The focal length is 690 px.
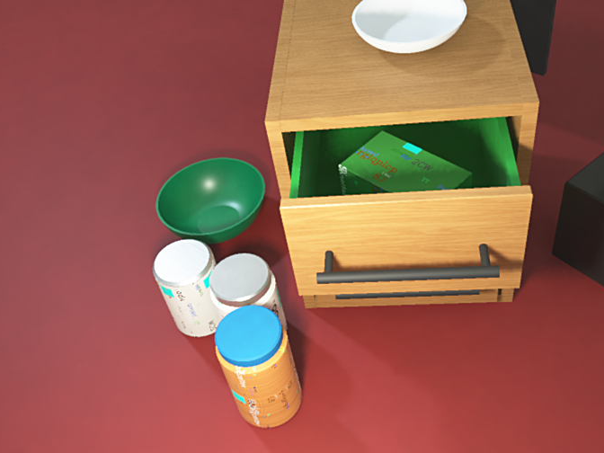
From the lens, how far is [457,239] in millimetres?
620

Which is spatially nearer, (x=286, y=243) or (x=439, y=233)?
(x=439, y=233)

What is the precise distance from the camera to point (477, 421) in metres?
0.74

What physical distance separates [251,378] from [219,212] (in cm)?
37.9

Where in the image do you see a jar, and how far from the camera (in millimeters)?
[258,365], 686 millimeters

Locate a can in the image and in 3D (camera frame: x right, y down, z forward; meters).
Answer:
(188,286), at (-0.132, 0.070, 0.798)

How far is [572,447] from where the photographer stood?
711mm

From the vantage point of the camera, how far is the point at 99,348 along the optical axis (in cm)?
88.2

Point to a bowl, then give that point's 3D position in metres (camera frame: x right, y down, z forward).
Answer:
[408,22], at (0.116, -0.222, 0.749)

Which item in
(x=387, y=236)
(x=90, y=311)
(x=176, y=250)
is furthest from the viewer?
(x=90, y=311)

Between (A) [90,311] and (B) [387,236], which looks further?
(A) [90,311]

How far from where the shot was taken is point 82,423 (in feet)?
2.65

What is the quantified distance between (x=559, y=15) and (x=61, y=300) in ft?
3.27

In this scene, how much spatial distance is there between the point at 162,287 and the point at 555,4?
0.61 metres

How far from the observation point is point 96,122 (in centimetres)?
123.5

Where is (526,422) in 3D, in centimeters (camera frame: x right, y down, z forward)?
(24.0, 21.0, 73.6)

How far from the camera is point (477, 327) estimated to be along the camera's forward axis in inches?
32.55

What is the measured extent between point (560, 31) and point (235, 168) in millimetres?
653

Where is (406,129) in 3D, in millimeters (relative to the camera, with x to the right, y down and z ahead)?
(130, -120, 850)

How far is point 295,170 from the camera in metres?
0.67
